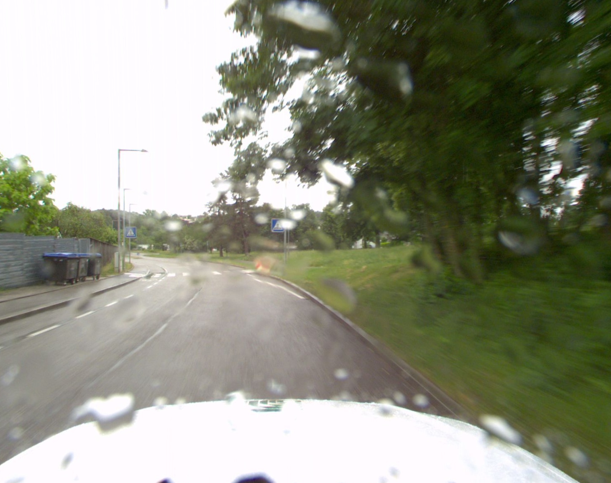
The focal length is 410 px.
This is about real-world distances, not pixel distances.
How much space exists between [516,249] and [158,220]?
84.6ft

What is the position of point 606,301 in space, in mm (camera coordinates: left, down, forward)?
(-3260, 655, 4842)

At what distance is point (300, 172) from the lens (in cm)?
1067

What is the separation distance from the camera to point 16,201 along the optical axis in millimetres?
19997

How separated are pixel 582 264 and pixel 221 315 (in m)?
6.76

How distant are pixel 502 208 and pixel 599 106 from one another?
577cm

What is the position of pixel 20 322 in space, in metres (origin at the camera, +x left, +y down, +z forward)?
(6.41, 1.79, 8.43)

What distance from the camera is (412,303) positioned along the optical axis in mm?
8177

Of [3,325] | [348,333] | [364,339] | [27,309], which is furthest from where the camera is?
[27,309]

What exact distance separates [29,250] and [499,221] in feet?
53.3

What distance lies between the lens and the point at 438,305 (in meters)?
8.54

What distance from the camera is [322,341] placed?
656 centimetres

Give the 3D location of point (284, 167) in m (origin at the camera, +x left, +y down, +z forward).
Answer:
(0.59, -1.82, 10.11)

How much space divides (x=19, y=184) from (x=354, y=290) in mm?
18125

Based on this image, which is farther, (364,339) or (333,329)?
(333,329)

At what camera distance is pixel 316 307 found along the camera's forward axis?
1022cm

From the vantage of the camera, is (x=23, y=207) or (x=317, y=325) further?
(x=23, y=207)

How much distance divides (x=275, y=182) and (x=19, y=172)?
15.6 m

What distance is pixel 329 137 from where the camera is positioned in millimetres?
7385

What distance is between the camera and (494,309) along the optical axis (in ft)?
21.7

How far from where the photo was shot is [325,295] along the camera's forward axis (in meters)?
11.7

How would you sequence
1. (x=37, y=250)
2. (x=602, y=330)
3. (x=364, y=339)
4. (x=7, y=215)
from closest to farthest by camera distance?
(x=602, y=330) → (x=364, y=339) → (x=37, y=250) → (x=7, y=215)

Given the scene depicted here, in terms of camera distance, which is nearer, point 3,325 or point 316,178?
point 3,325
